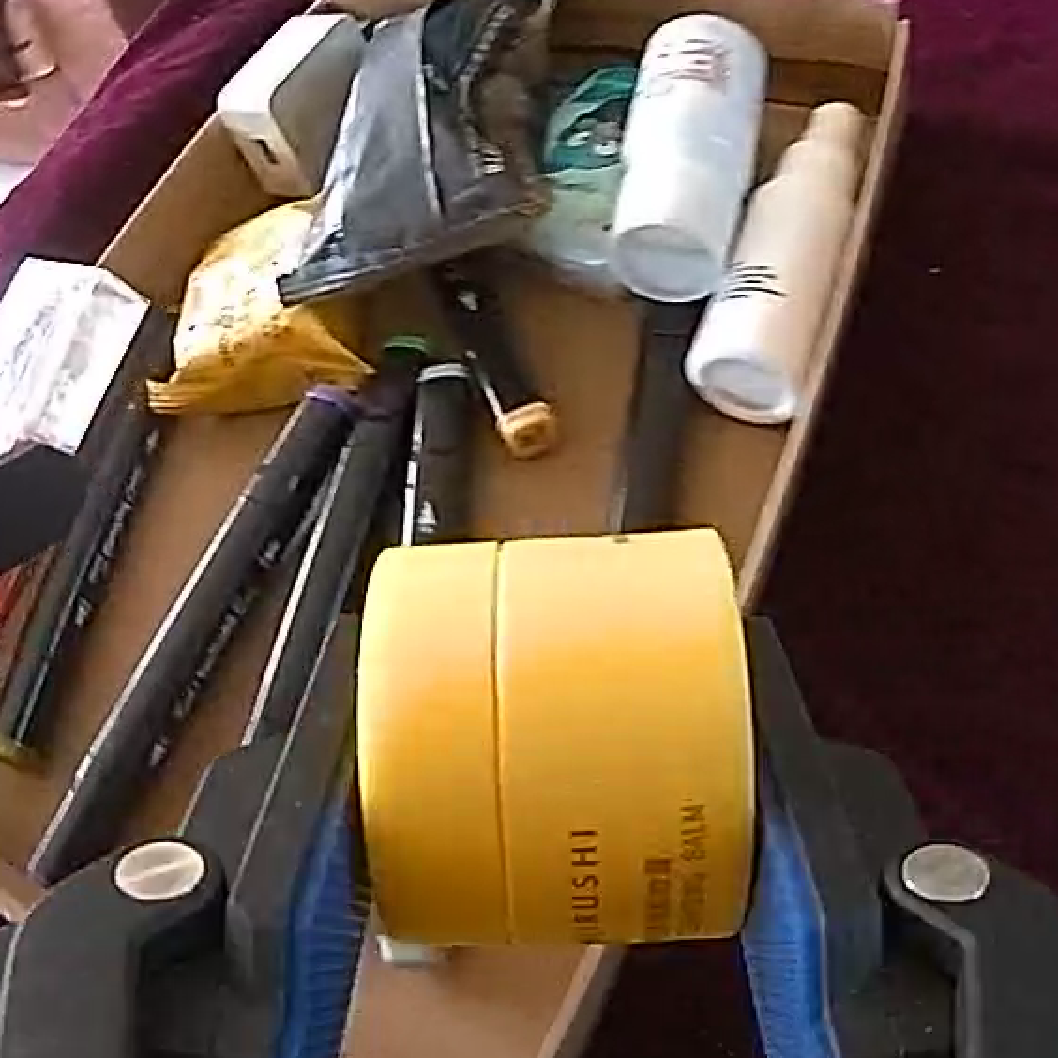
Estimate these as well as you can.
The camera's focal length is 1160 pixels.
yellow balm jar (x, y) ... (556, 768)
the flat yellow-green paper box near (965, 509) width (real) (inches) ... flat yellow-green paper box not found
